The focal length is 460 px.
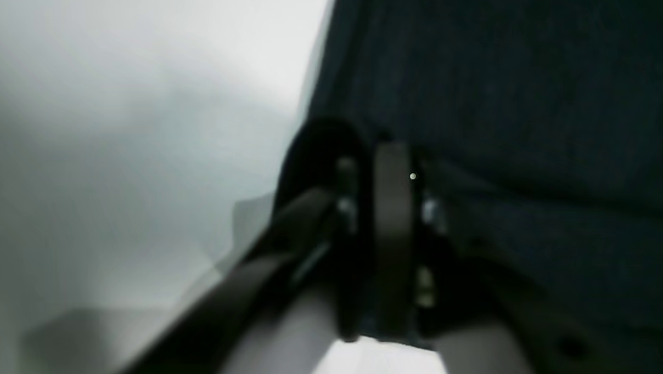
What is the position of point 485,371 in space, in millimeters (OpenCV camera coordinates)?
(25, 29, 72)

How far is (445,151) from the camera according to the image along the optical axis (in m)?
0.164

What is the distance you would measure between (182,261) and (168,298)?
0.015 meters

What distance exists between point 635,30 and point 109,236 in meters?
0.224

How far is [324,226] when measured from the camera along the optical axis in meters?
0.090

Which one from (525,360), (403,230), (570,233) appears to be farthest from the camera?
(570,233)

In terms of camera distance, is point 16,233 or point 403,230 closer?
point 403,230

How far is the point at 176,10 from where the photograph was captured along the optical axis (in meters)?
0.203

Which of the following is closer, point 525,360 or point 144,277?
point 525,360

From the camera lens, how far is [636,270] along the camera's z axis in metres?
0.158

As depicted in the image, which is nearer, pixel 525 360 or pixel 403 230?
pixel 525 360

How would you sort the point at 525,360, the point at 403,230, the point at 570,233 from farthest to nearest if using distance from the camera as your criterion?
the point at 570,233
the point at 403,230
the point at 525,360

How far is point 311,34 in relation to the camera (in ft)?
0.634

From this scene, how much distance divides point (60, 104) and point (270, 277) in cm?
16.9

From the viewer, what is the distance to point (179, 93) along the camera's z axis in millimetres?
197

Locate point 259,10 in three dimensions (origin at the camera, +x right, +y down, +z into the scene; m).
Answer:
(-0.030, -0.075, 0.198)

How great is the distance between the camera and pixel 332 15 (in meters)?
0.181

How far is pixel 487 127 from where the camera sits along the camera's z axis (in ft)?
0.543

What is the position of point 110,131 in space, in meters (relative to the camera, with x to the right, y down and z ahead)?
(-0.089, -0.023, 0.198)

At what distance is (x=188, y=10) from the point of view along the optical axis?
0.202 m

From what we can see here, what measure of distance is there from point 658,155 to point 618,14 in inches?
2.32

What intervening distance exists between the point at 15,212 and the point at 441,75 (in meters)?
0.176
